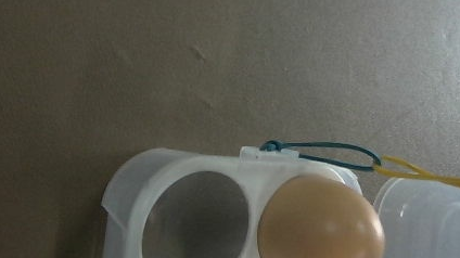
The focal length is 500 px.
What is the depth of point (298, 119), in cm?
23.9
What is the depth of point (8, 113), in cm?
16.3
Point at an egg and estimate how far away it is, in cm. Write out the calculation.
Pixel: (320, 233)
Opposite edges: (259, 226), (383, 232)
Size in the image = √((383 - 259)² + (232 - 226)²) = 124 px
Physical size ≈ 4.7 cm
Depth = focal length · physical size / size in the image = 500 · 4.7 / 124 = 19.0 cm
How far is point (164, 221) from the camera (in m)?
0.192
